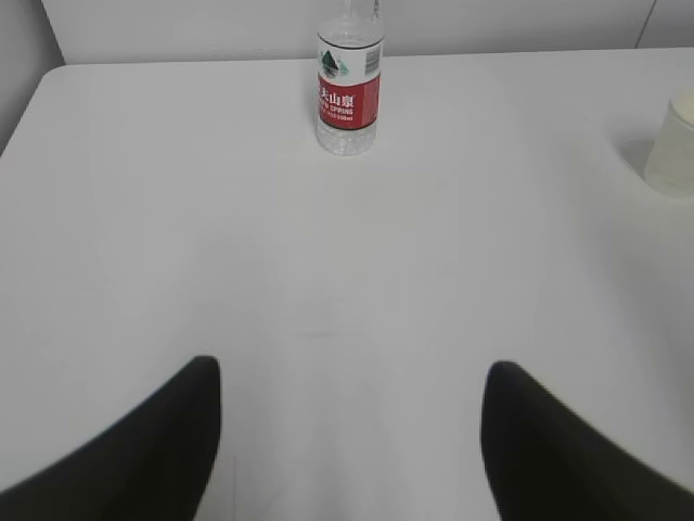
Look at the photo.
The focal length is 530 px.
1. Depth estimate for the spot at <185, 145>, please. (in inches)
approximately 22.3 inches
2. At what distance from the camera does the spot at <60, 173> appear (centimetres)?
approximately 53.1 centimetres
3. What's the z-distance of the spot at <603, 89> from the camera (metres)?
approximately 0.662 metres
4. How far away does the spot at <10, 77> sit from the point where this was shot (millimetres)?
approximately 612 millimetres
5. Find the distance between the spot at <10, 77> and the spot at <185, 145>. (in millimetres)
approximately 233 millimetres
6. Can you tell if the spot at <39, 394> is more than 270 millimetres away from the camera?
yes
